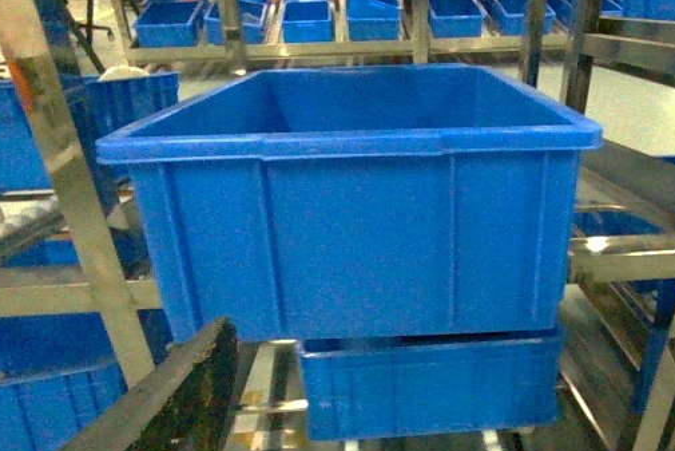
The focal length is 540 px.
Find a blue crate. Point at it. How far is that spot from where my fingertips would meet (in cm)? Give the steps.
Where the fingertips would meet: pixel (465, 337), depth: about 10.0 cm
Blue crate: pixel (360, 196), depth: about 38.3 cm
Ahead = object depth - fingertip depth = 38.3 - 10.0 = 28.3 cm
Right of the fingertips: about -5.0 cm
Down from the fingertips: about -3.6 cm
Total distance = sqrt(ahead^2 + right^2 + down^2) = sqrt(28.3^2 + (-5.0)^2 + (-3.6)^2) = 29.0 cm
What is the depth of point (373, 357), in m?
0.819
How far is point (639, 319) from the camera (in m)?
1.052
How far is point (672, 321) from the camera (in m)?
0.676
